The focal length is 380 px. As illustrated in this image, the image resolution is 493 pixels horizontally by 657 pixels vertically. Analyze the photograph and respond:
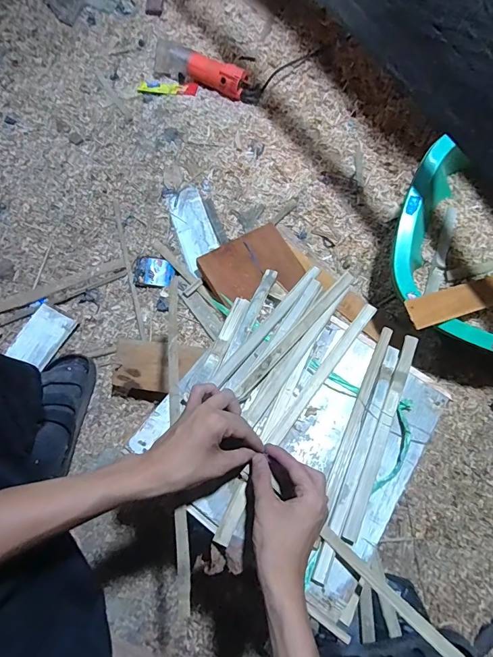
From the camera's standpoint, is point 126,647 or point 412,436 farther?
point 126,647

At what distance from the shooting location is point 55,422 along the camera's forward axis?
653 millimetres

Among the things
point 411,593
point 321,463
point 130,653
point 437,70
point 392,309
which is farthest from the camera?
point 392,309

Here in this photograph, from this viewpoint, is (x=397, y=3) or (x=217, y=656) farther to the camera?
(x=217, y=656)

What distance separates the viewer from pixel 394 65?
0.627 m

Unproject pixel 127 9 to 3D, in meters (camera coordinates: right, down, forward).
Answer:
(-0.380, -1.026, 1.219)

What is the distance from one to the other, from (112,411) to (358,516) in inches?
21.06

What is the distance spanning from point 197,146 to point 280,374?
0.769m

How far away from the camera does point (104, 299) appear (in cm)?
87.1

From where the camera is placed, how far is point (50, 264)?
88.1cm

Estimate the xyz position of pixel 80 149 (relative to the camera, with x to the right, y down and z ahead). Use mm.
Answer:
(-440, -474, 1004)

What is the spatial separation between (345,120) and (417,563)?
1.038 m

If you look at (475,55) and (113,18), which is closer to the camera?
(475,55)

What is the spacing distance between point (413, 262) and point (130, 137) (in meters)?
0.798

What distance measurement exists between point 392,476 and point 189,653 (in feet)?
1.589

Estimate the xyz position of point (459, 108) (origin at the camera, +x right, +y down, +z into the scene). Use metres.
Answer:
(0.316, -0.327, 0.563)

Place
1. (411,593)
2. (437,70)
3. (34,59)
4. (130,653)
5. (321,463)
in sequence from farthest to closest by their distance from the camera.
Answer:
1. (34,59)
2. (411,593)
3. (130,653)
4. (437,70)
5. (321,463)

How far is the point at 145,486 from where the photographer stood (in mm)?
367

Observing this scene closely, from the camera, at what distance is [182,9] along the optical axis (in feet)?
4.001

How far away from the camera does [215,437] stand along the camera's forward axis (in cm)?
39.6

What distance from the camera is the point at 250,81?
1070 mm

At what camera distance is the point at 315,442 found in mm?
492

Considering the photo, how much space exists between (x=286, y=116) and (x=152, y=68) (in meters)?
0.444
